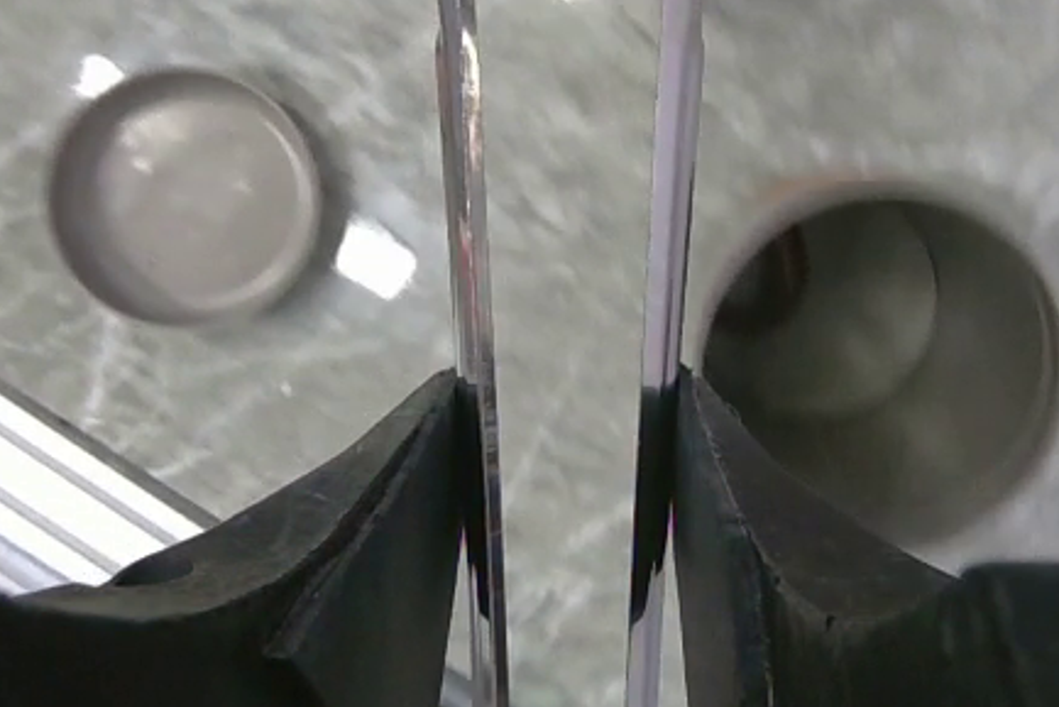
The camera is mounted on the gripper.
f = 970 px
How wide is the grey round lid, so I know how far to open the claw? (Unit: cm)

about 11.0 centimetres

Range to the grey round lid? (Unit: cm)

about 43.4 centimetres

